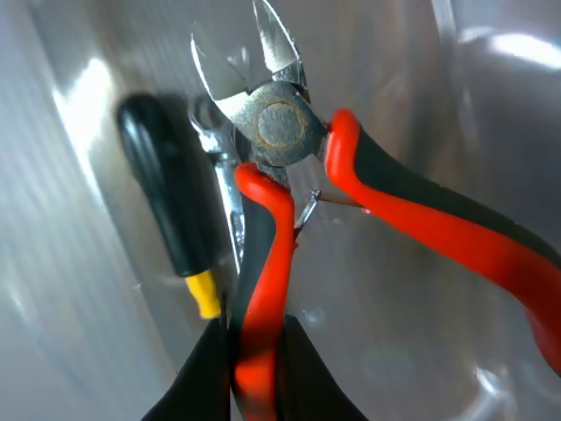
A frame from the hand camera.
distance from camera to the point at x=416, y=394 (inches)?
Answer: 7.6 in
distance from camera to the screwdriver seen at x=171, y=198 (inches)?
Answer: 6.3 in
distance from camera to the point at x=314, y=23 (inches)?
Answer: 5.9 in
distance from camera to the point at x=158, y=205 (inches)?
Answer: 6.3 in
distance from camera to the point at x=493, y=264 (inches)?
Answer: 3.5 in
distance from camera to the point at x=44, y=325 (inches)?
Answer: 7.4 in
